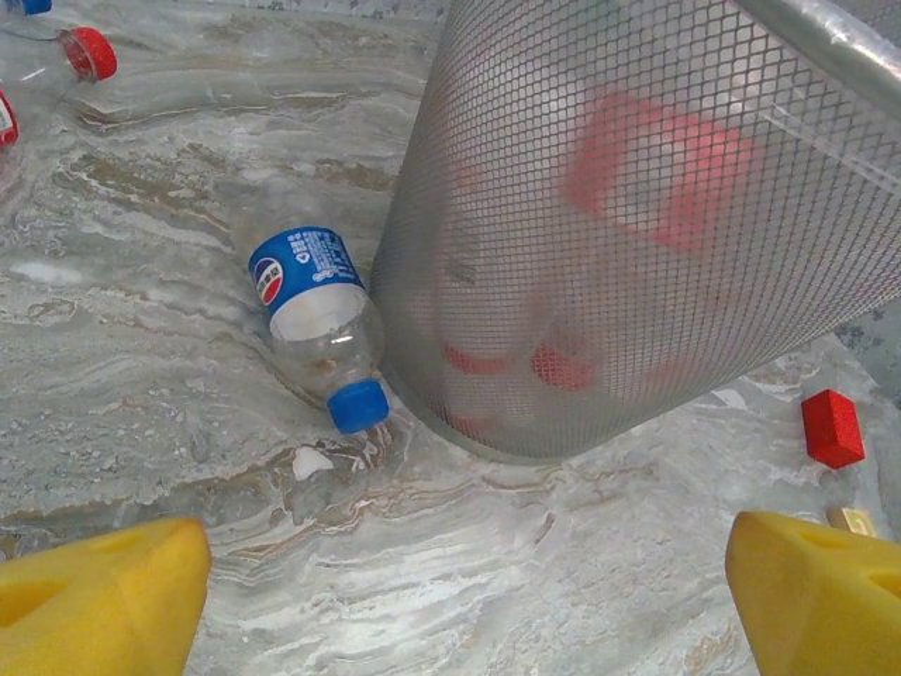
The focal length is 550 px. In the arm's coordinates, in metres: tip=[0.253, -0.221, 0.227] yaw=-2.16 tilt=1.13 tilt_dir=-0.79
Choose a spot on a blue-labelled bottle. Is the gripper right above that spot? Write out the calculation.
Blue-labelled bottle: pixel (317, 317)
Spot straight below the gripper: (283, 670)
Offset right in the picture ≈ -0.019 m (as if seen from straight overhead; perspective puts the point's pixel right of the landing spot)
Offset up in the picture ≈ 0.165 m
Picture right, in the arm's axes = (cos(yaw), sin(yaw)) = (cos(-2.16), sin(-2.16)) = (-0.556, -0.831)
Picture up, in the arm's axes = (-sin(yaw), cos(yaw)) = (0.831, -0.556)
Move = offset right × picture right + offset up × picture up = -0.019 × (-0.556, -0.831) + 0.165 × (0.831, -0.556) = (0.148, -0.076) m
Target = tip + move = (0.253, -0.221) + (0.148, -0.076) = (0.401, -0.297) m
Distance to move = √(0.148² + (-0.076)²) = 0.166 m
Lined up (within 0.02 m)? 0.166 ≥ 0.02, so no
